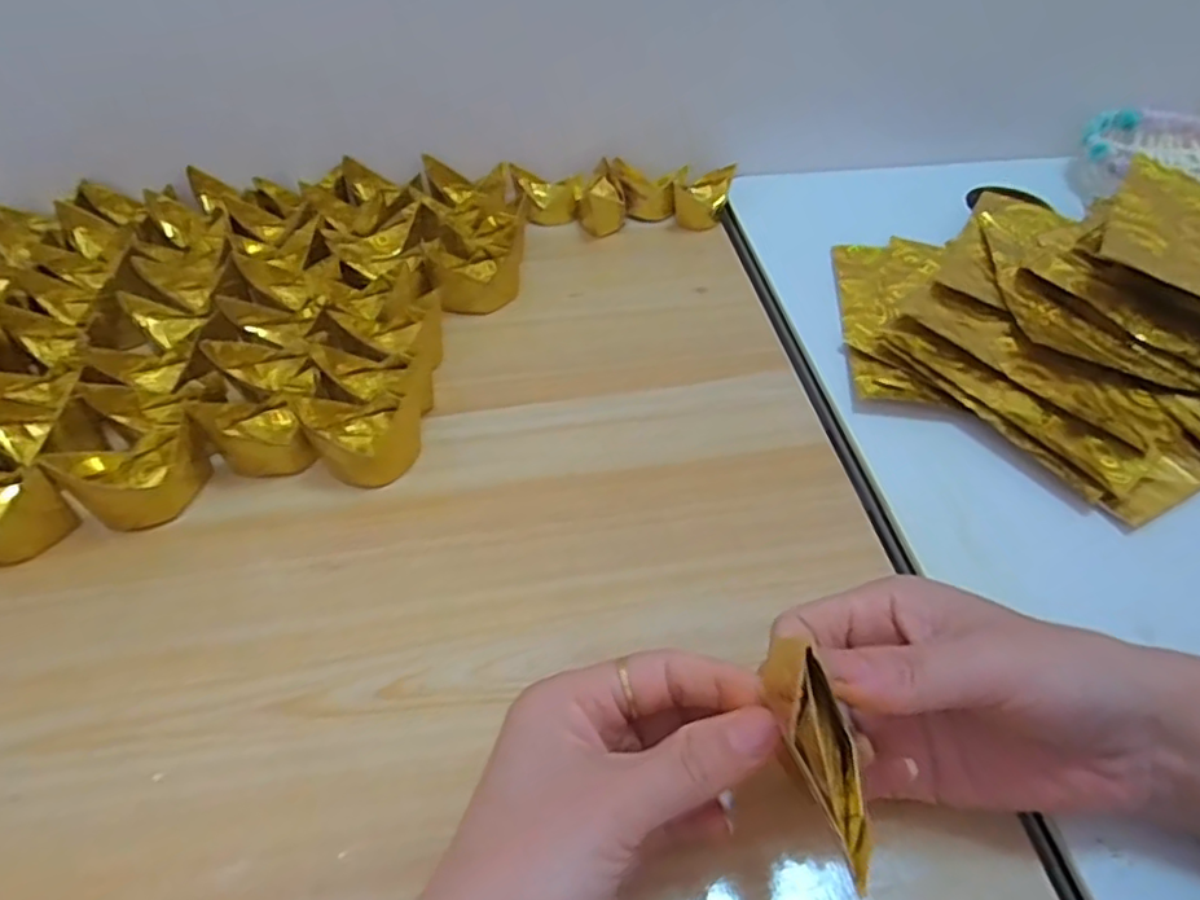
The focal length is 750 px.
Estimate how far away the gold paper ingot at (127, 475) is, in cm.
33.8
